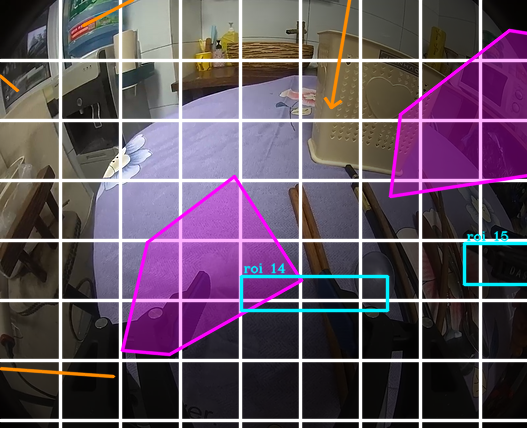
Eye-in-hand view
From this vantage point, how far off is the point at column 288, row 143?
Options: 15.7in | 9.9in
9.9in
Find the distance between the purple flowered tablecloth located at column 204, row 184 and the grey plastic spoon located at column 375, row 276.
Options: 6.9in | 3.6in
6.9in
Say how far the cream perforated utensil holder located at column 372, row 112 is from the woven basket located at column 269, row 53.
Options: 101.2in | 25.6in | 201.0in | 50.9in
25.6in
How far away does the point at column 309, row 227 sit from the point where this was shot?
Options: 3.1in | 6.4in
6.4in
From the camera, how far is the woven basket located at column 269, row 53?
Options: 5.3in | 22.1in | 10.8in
22.1in
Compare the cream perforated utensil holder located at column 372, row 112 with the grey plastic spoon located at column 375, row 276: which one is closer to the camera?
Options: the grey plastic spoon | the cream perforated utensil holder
the grey plastic spoon
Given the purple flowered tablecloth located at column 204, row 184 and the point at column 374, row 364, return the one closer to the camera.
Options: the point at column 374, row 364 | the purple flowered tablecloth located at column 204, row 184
the point at column 374, row 364
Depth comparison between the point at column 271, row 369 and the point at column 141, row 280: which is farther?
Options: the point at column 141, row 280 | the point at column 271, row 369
the point at column 141, row 280
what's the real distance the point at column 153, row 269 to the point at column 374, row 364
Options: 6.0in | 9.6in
6.0in
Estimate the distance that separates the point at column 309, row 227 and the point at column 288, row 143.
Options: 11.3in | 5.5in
5.5in
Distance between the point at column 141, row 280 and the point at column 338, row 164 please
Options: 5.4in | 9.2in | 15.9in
9.2in
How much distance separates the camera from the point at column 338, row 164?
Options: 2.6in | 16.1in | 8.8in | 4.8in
8.8in
